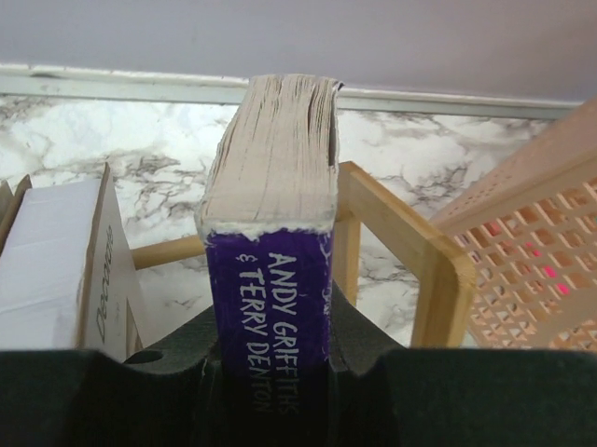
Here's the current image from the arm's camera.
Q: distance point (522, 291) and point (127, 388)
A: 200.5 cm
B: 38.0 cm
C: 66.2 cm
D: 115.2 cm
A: B
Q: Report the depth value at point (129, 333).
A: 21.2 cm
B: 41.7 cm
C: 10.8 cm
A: A
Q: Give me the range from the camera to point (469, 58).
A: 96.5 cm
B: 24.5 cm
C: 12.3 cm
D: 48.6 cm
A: D
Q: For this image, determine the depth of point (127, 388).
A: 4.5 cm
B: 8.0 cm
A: A
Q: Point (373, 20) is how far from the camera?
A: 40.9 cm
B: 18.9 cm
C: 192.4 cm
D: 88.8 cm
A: A
